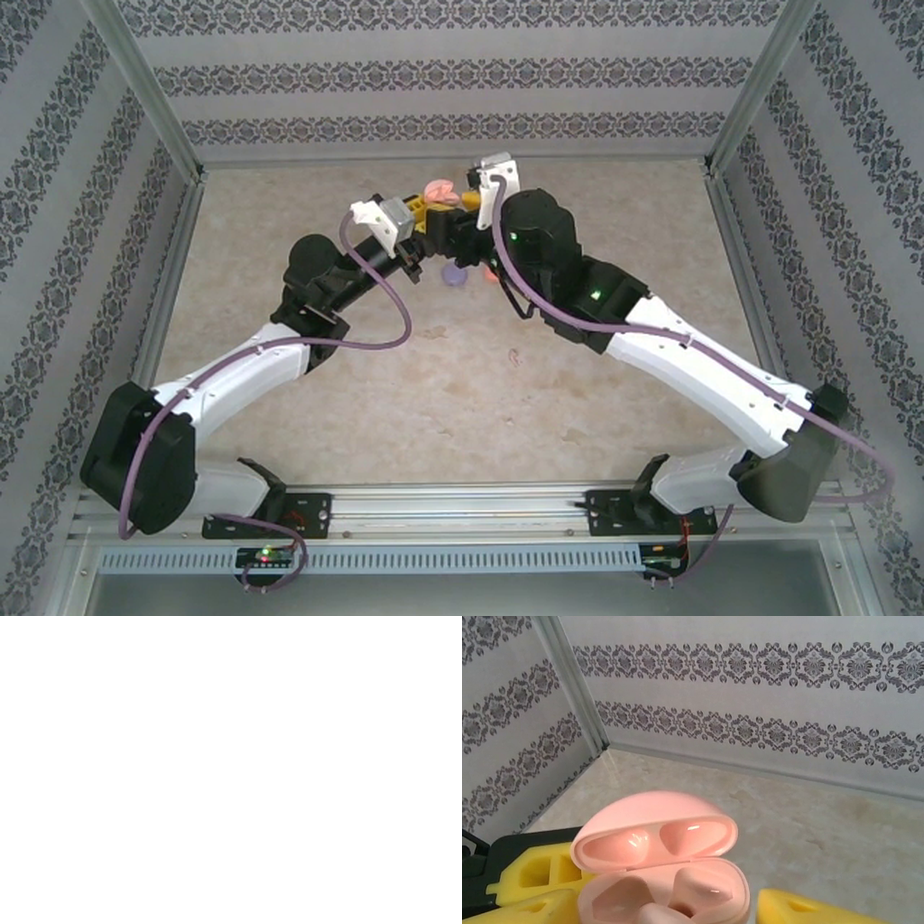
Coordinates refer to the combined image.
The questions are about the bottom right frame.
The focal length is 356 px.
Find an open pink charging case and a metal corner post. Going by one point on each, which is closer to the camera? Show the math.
Open pink charging case: at (648, 824), depth: about 9.7 cm
Metal corner post: at (558, 652), depth: about 75.4 cm
Compare the depths: 9.7 < 75.4
Closer: open pink charging case
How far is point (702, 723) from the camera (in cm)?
70.5
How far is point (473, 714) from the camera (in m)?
0.646
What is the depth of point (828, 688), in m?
0.524
